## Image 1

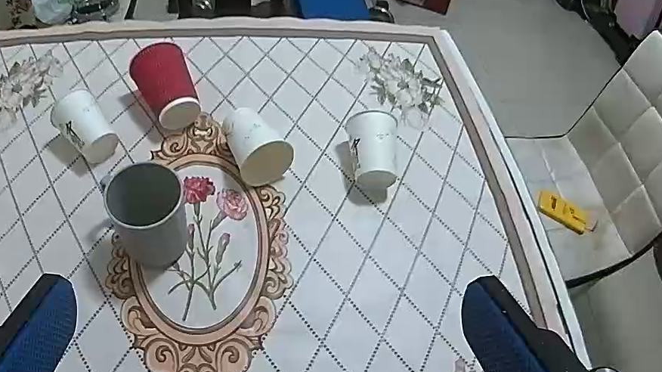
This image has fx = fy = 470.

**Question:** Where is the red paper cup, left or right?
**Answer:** left

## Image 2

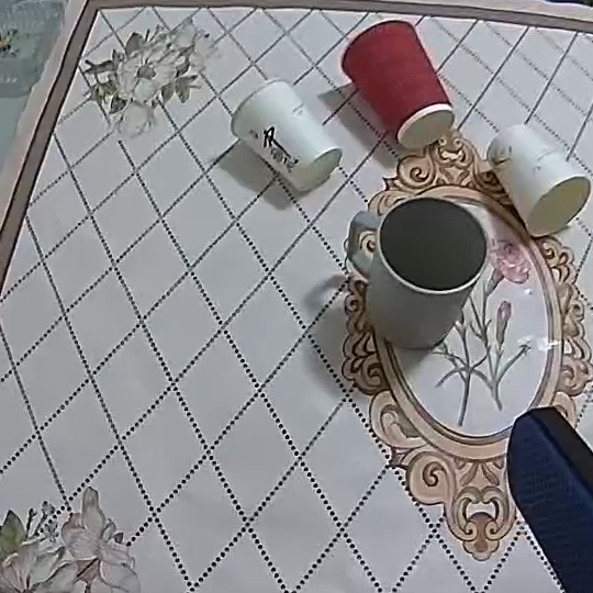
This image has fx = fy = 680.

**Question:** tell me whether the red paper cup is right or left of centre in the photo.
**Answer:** right

